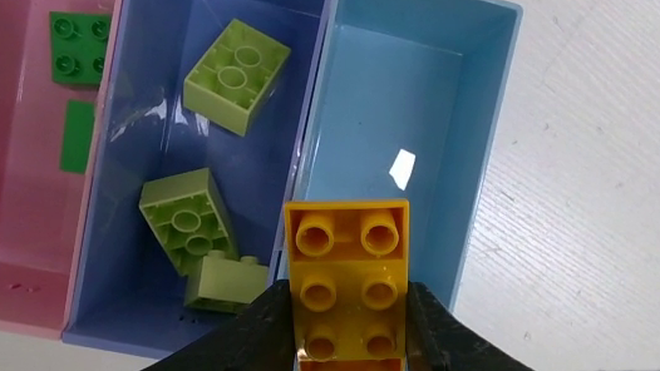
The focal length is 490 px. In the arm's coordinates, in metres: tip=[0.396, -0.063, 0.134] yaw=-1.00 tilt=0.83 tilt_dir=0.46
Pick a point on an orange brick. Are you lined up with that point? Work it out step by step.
Orange brick: pixel (346, 293)
Spot straight below the gripper: (349, 292)
Error right in the image ≈ -0.001 m
Error up in the image ≈ 0.002 m
Image right, in the arm's axes = (cos(yaw), sin(yaw)) = (cos(-1.00), sin(-1.00)) = (0.540, -0.841)
Image up, in the arm's axes = (-sin(yaw), cos(yaw)) = (0.841, 0.540)
Move = error right · image right + error up · image up = -0.001 · (0.540, -0.841) + 0.002 · (0.841, 0.540) = (0.001, 0.002) m
Goal = tip + move = (0.396, -0.063) + (0.001, 0.002) = (0.397, -0.061) m
Length of the move = √(0.001² + 0.002²) = 0.002 m
Lined up (within 0.02 m)? 0.002 < 0.02, so yes
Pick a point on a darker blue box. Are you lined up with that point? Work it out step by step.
Darker blue box: pixel (264, 144)
Spot straight below the gripper: (349, 292)
Error right in the image ≈ -0.035 m
Error up in the image ≈ 0.059 m
Image right, in the arm's axes = (cos(yaw), sin(yaw)) = (cos(-1.00), sin(-1.00)) = (0.540, -0.841)
Image up, in the arm's axes = (-sin(yaw), cos(yaw)) = (0.841, 0.540)
Move = error right · image right + error up · image up = -0.035 · (0.540, -0.841) + 0.059 · (0.841, 0.540) = (0.031, 0.061) m
Goal = tip + move = (0.396, -0.063) + (0.031, 0.061) = (0.427, -0.002) m
Length of the move = √(0.031² + 0.061²) = 0.068 m
Lined up (within 0.02 m)? 0.068 ≥ 0.02, so no
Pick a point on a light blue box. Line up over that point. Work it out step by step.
Light blue box: pixel (395, 95)
Spot straight below the gripper: (349, 292)
Error right in the image ≈ 0.034 m
Error up in the image ≈ 0.085 m
Image right, in the arm's axes = (cos(yaw), sin(yaw)) = (cos(-1.00), sin(-1.00)) = (0.540, -0.841)
Image up, in the arm's axes = (-sin(yaw), cos(yaw)) = (0.841, 0.540)
Move = error right · image right + error up · image up = 0.034 · (0.540, -0.841) + 0.085 · (0.841, 0.540) = (0.090, 0.017) m
Goal = tip + move = (0.396, -0.063) + (0.090, 0.017) = (0.486, -0.046) m
Length of the move = √(0.090² + 0.017²) = 0.092 m
Lined up before moving (within 0.02 m)? 0.092 ≥ 0.02, so no
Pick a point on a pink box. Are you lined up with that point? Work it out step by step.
Pink box: pixel (26, 221)
Spot straight below the gripper: (349, 292)
Error right in the image ≈ -0.154 m
Error up in the image ≈ 0.021 m
Image right, in the arm's axes = (cos(yaw), sin(yaw)) = (cos(-1.00), sin(-1.00)) = (0.540, -0.841)
Image up, in the arm's axes = (-sin(yaw), cos(yaw)) = (0.841, 0.540)
Move = error right · image right + error up · image up = -0.154 · (0.540, -0.841) + 0.021 · (0.841, 0.540) = (-0.065, 0.141) m
Goal = tip + move = (0.396, -0.063) + (-0.065, 0.141) = (0.331, 0.078) m
Length of the move = √((-0.065)² + 0.141²) = 0.155 m
Lined up (within 0.02 m)? 0.155 ≥ 0.02, so no
